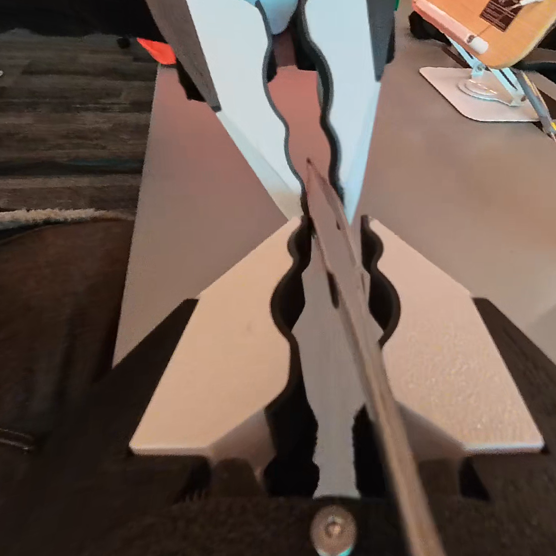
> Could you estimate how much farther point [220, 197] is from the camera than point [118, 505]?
14 inches
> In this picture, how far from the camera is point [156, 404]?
3 inches
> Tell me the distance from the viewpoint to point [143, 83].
89 inches
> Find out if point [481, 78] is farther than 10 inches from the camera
Yes
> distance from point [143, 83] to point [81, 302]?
89 inches
